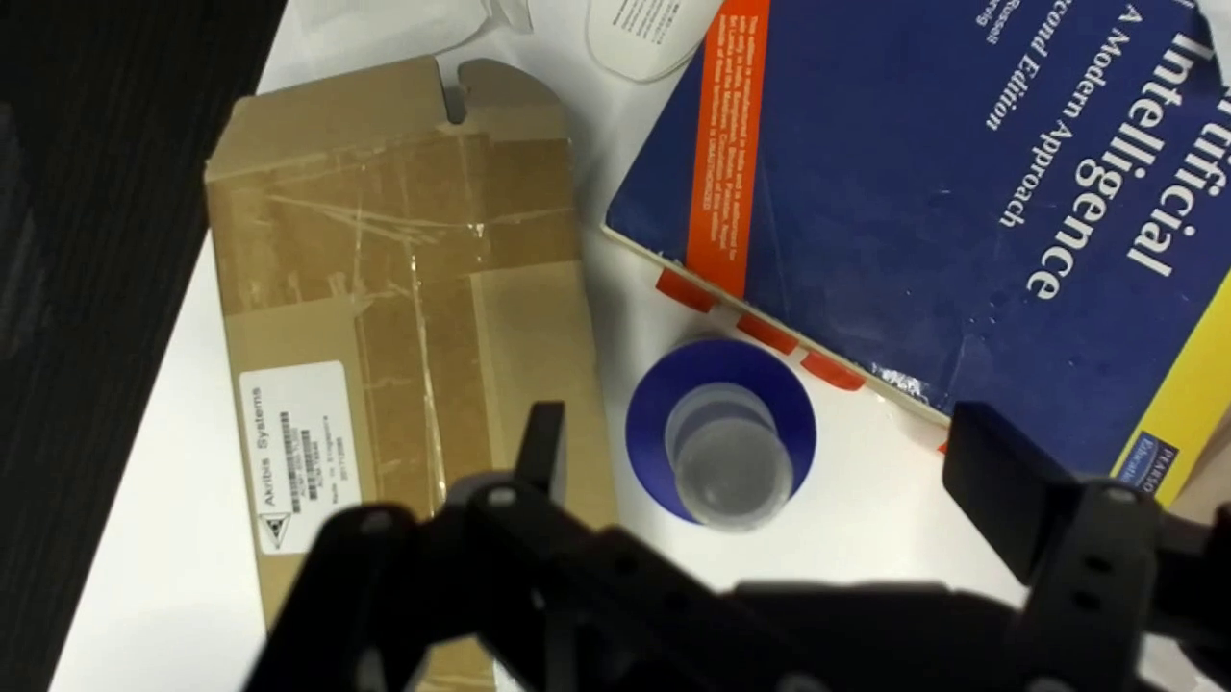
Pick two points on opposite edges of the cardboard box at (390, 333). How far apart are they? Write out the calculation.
Real size: about 15.0 cm
Endpoints: (230, 356), (587, 307)
Size in the image = sqrt((587 - 230)^2 + (356 - 307)^2) = 360 px
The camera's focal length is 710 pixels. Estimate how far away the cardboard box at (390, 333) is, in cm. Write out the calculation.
Depth = focal length * real size / size in the image = 710 * 15.0 / 360 = 29.6 cm
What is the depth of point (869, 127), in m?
0.275
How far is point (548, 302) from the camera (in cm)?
27.4
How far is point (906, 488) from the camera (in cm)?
31.6
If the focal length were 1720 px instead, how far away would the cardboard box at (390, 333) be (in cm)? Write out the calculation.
Depth = focal length * real size / size in the image = 1720 * 15.0 / 360 = 71.7 cm
